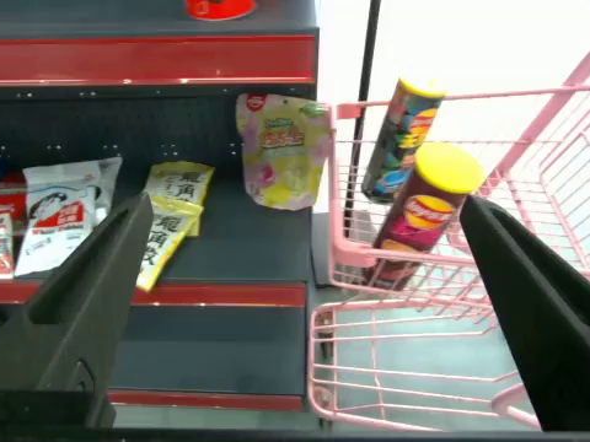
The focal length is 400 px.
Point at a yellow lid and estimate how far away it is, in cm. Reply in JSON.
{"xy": [449, 167], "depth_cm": 40.1}
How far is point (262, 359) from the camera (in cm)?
96.8
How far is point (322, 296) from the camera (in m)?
1.20
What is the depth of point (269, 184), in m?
0.74
